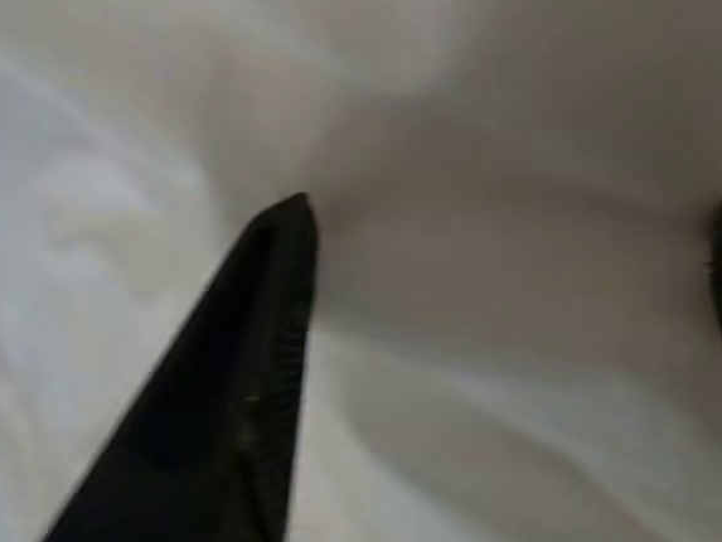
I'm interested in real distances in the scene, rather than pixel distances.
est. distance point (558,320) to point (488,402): 0.02 m
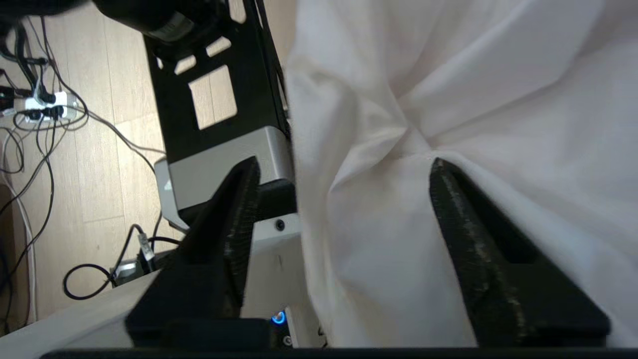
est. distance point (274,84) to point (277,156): 0.09 m
